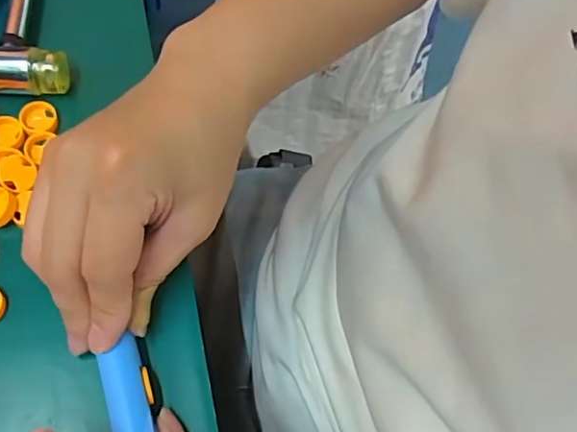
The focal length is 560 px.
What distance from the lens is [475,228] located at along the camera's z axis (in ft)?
0.77

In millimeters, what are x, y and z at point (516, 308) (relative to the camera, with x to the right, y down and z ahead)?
(84, 36, 222)

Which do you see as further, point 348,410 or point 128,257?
point 348,410

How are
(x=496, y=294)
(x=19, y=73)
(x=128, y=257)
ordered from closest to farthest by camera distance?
(x=128, y=257)
(x=496, y=294)
(x=19, y=73)

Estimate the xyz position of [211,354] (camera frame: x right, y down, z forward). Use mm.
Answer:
(-53, 94, 362)

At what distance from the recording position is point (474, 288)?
236 mm

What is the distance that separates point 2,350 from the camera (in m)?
0.24

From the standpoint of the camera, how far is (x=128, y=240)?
204 mm

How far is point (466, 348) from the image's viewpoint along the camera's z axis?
0.24m

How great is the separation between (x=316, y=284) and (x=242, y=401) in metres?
0.10

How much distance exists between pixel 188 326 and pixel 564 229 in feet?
0.52

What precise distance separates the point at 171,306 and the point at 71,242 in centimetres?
7.1

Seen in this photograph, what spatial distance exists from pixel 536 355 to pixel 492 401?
2.8 cm

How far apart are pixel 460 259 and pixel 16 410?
203 millimetres

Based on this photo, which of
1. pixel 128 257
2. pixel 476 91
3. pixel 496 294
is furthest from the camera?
pixel 476 91

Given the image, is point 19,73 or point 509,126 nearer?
point 509,126

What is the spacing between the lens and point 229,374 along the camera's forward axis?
36.1 centimetres

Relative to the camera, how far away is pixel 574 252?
8.10 inches

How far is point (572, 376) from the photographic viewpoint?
206 mm

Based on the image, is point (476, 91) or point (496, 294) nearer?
point (496, 294)

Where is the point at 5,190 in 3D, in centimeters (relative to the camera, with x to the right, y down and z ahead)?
(-14.2, -1.3, 26.2)

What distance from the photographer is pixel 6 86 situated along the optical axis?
0.28 m

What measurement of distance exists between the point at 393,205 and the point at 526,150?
0.08m
